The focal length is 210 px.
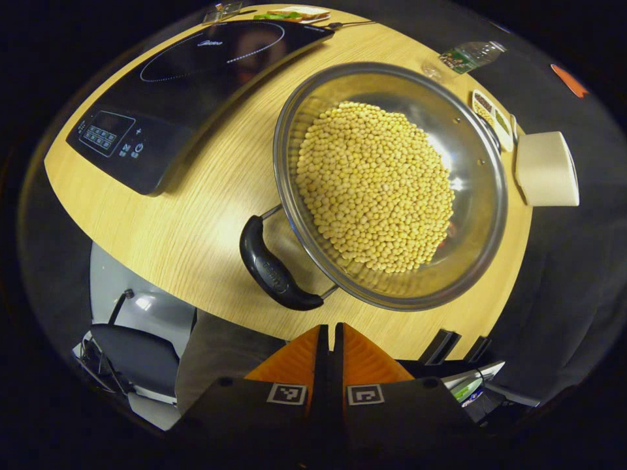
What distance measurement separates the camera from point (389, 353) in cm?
21.7

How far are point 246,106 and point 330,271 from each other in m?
0.187

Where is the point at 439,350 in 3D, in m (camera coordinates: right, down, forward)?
(0.183, 0.196, 0.222)

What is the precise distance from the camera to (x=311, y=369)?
0.274 feet

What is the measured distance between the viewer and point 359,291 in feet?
0.428

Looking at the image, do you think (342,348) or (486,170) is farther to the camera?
(486,170)

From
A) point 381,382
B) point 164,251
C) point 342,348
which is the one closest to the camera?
point 381,382

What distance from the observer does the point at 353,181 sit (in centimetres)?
18.6

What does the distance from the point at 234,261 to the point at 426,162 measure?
0.764 ft

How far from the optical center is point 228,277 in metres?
0.171

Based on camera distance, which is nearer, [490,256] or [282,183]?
[282,183]

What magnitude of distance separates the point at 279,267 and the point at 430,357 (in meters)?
0.274

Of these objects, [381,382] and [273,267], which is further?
[273,267]

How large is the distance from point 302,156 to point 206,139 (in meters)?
0.093

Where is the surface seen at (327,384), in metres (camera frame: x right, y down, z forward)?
(0.004, 0.075, 0.070)

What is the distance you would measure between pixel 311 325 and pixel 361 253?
0.314ft

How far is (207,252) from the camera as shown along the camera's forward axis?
6.52 inches

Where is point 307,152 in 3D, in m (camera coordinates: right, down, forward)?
(-0.006, -0.084, 0.175)

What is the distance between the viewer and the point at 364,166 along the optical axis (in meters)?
0.190

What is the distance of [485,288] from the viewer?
0.819 feet

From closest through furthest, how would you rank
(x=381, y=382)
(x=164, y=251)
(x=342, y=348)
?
(x=381, y=382)
(x=342, y=348)
(x=164, y=251)

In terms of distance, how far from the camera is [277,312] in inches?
7.20
